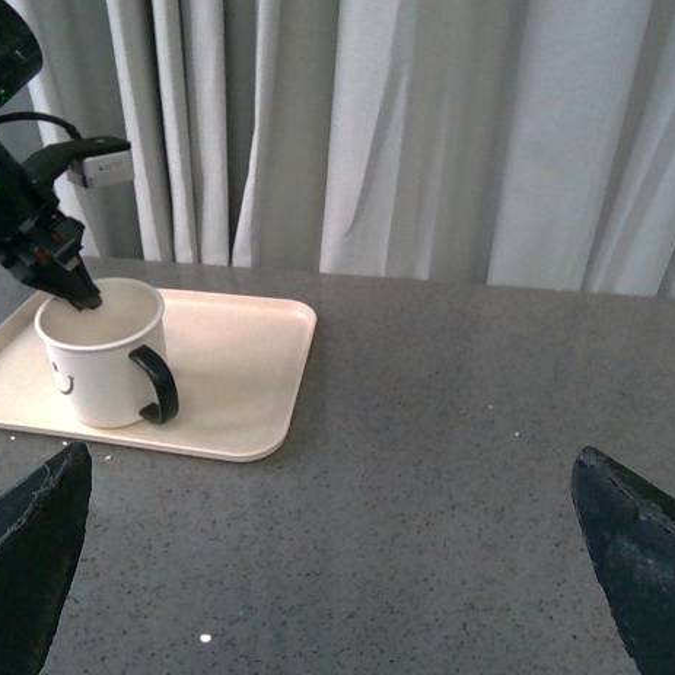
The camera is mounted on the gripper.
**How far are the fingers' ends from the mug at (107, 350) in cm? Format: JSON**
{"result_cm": 34.3}

